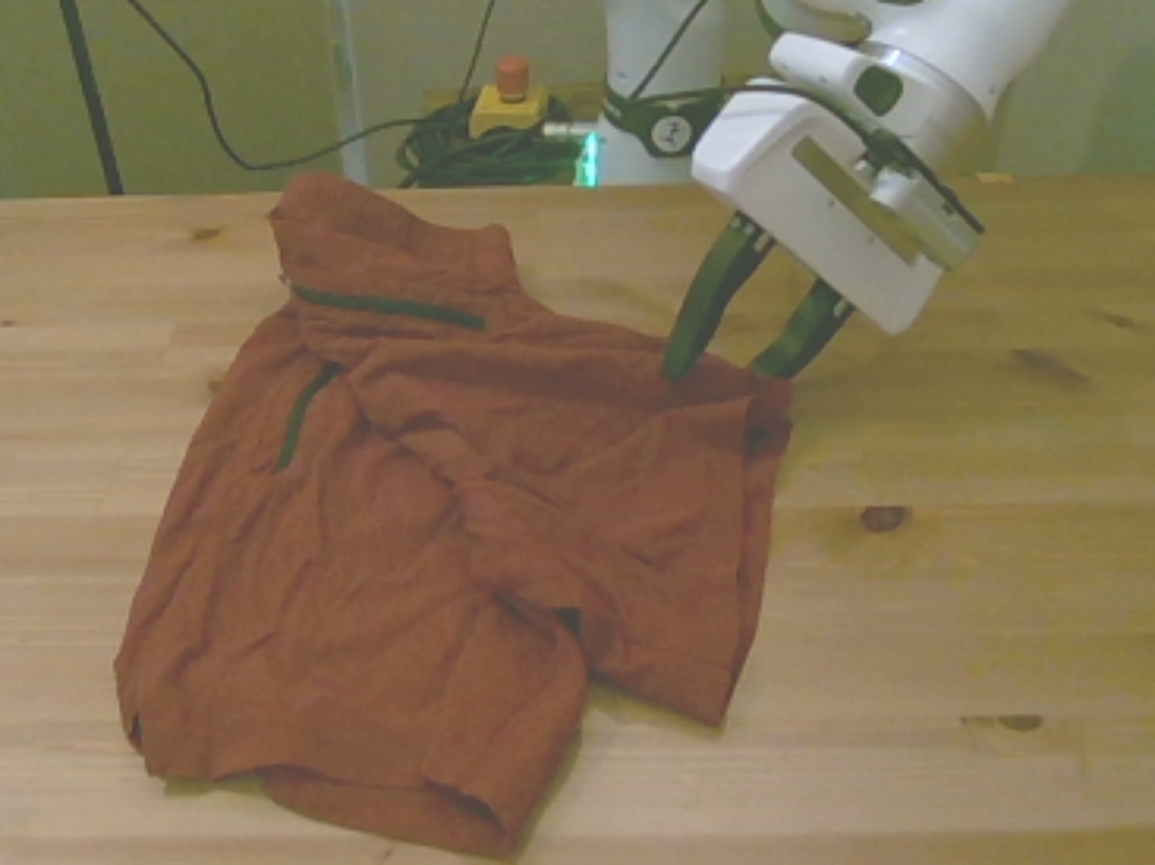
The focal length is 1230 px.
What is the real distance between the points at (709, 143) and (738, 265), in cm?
7.1
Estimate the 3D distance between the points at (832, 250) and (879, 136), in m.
0.069
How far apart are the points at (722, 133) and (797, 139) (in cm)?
4.0
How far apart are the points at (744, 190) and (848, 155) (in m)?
0.071
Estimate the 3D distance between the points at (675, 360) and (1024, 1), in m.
0.273
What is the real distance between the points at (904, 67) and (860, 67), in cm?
4.6
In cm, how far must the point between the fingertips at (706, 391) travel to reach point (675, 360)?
4.2
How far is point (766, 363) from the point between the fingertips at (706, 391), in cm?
4.8
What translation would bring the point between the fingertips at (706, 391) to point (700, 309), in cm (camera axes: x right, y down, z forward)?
-0.9, -4.9, -3.3
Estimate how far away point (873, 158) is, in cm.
69.0
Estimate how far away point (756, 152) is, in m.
0.652
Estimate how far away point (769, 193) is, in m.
0.670
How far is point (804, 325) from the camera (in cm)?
74.3
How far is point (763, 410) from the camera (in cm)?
73.9
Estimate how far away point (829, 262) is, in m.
0.711
